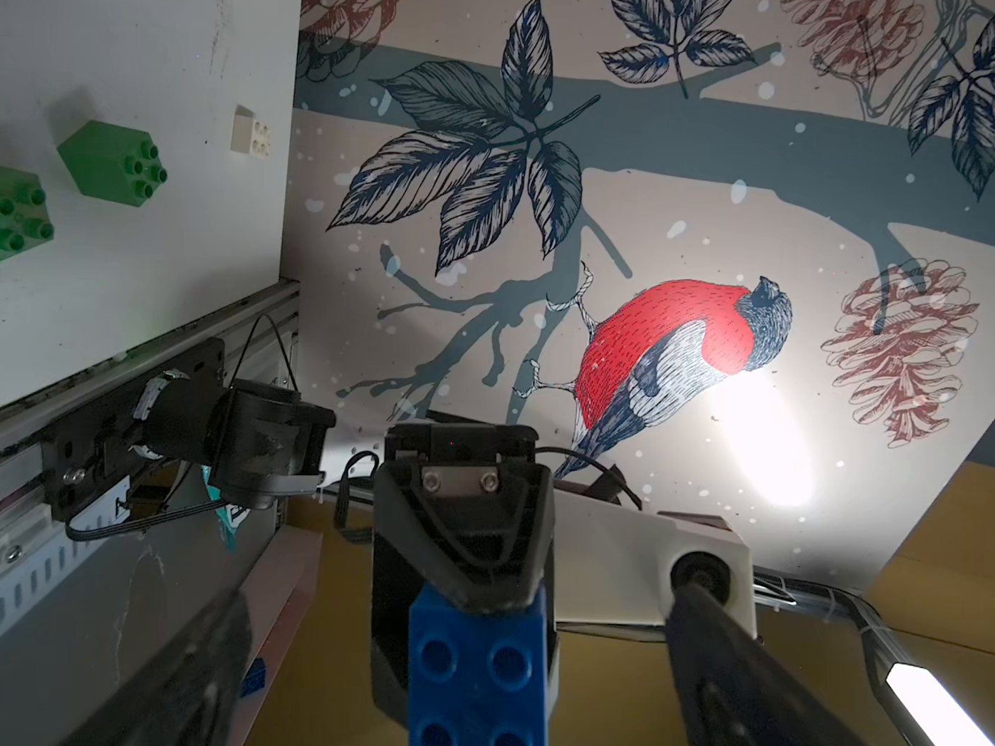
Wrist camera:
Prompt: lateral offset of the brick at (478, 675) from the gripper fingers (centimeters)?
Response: right: 0.5

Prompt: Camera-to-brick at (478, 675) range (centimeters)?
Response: 10.7

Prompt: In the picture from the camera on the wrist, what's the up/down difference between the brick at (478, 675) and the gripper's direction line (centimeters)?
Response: down: 2.4

